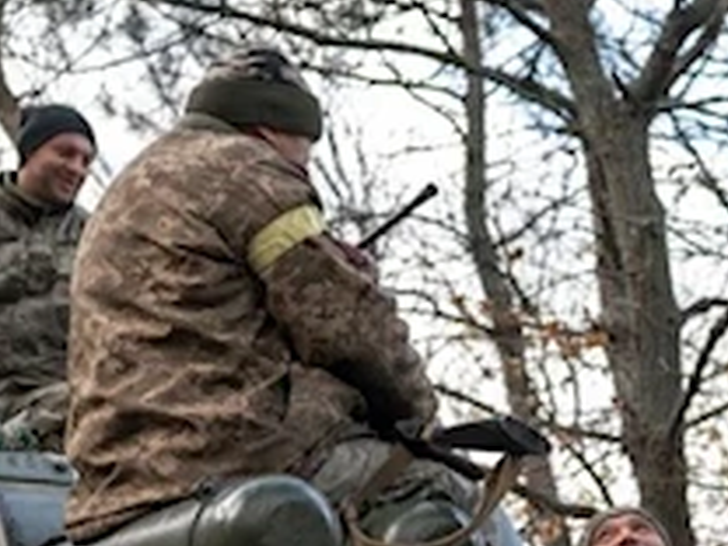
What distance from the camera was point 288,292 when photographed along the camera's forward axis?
5.13 m

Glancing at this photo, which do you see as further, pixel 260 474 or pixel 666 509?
pixel 666 509

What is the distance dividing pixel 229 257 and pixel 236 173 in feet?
0.48

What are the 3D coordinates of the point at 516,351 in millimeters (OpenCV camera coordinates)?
(767, 396, 15180)

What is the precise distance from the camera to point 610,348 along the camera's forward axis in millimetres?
11792

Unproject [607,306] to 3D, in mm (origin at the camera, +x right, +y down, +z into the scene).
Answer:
(959, 130, 11877)

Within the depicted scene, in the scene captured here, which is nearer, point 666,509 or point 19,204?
point 19,204

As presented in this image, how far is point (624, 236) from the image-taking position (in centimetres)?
1139

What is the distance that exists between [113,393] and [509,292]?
10.8m

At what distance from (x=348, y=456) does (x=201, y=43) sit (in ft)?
25.6

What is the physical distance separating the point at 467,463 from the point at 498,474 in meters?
0.37

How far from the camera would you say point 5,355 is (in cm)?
839

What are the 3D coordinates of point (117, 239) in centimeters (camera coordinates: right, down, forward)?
(-43, -6, 530)

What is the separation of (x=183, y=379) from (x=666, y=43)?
635 centimetres

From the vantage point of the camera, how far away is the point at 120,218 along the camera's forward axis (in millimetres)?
5293

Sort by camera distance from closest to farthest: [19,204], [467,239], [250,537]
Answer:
[250,537]
[19,204]
[467,239]

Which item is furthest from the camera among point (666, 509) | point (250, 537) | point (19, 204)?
point (666, 509)

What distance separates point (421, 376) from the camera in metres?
5.32

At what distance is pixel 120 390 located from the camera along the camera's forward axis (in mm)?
5211

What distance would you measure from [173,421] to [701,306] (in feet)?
21.9

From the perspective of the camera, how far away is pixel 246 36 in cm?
1251

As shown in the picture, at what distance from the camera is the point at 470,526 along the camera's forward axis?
497cm

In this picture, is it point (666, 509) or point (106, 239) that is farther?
point (666, 509)
